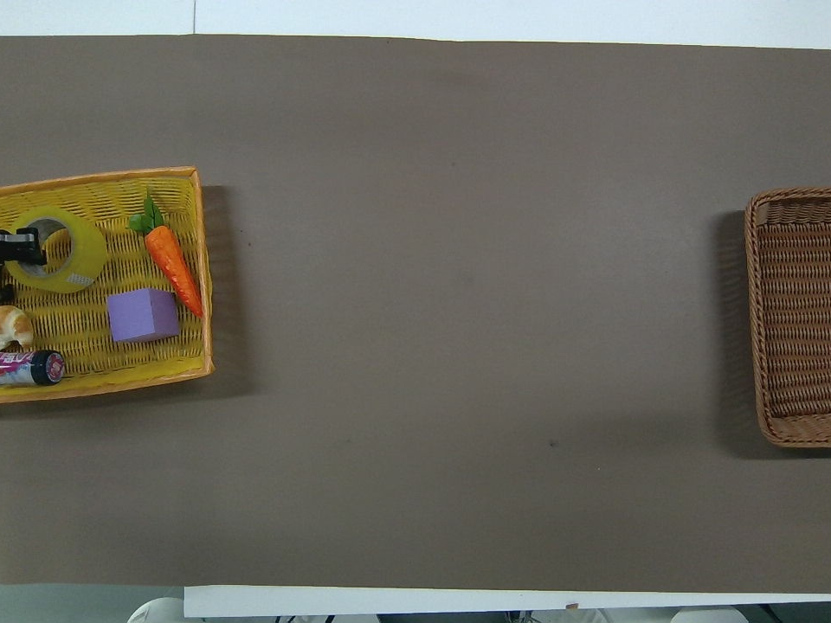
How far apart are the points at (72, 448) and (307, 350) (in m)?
0.356
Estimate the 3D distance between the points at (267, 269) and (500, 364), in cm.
36.3
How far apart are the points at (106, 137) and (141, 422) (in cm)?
42.3
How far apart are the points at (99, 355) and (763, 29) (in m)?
1.081
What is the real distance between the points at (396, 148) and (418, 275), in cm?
19.3
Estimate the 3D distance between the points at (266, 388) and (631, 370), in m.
0.520
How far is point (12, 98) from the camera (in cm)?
88.6
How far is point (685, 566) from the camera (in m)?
0.820
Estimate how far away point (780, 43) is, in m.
0.888
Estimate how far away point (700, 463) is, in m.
0.837
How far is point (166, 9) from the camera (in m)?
0.891
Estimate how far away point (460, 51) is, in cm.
88.3
